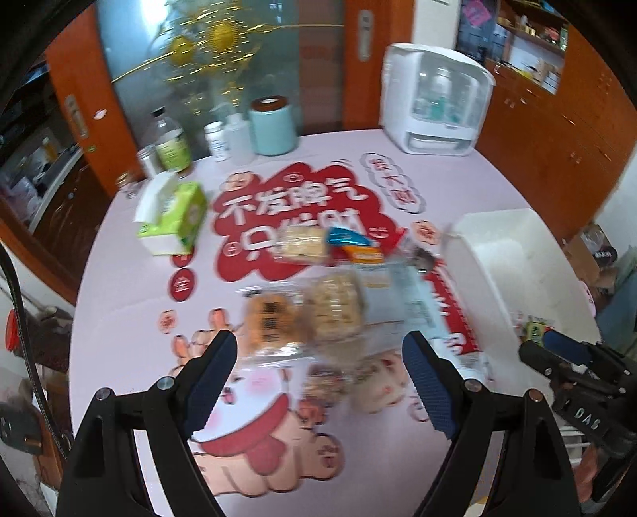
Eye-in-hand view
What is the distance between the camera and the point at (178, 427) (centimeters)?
5.4 centimeters
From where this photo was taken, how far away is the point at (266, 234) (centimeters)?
41.5 centimeters
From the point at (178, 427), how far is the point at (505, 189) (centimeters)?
76.6 centimeters
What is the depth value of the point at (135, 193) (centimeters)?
51.5 centimeters
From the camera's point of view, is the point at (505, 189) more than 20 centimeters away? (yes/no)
Yes
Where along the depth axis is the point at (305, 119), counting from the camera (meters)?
0.620 meters
